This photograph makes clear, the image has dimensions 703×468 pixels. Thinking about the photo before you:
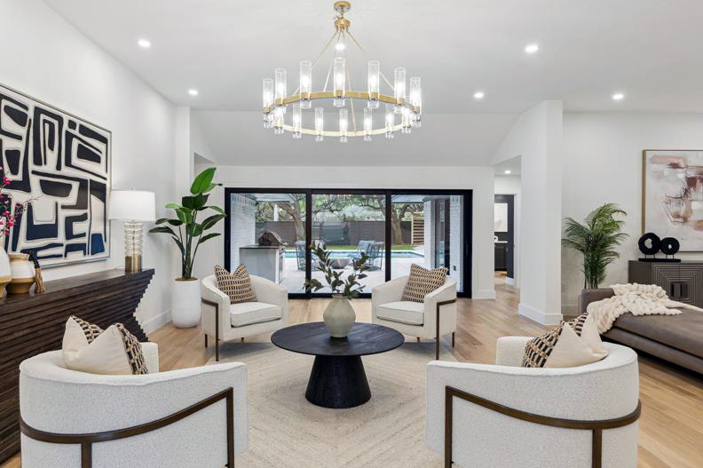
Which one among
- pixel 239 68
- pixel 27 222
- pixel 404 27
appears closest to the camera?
pixel 27 222

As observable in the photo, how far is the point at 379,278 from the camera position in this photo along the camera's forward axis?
767cm

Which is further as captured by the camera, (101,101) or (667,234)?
(667,234)

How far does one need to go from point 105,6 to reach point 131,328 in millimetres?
2623

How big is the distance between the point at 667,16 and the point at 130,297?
490 cm

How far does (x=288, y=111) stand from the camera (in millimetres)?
6254

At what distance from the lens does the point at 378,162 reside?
24.1ft

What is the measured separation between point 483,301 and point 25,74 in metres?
6.82

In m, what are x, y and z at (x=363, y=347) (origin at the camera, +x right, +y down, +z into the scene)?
(0.08, 0.79, 3.01)

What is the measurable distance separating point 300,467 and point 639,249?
5940mm

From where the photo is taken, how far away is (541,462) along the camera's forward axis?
5.51ft

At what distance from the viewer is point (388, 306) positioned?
4.50 m

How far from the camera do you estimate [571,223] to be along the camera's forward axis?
6183mm

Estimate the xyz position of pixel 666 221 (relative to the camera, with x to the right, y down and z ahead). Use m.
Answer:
(4.51, -0.18, 6.30)

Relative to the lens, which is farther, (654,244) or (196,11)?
(654,244)

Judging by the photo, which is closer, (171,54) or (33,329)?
(33,329)

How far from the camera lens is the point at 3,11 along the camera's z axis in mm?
2761

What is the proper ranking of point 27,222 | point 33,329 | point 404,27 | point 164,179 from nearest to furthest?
1. point 33,329
2. point 27,222
3. point 404,27
4. point 164,179

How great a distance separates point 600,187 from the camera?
634 centimetres

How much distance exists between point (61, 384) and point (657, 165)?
7423mm

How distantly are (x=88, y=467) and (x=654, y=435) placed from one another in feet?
10.1

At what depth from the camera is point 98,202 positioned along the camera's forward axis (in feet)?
12.5

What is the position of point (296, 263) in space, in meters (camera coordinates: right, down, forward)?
(-0.97, 0.52, 7.61)
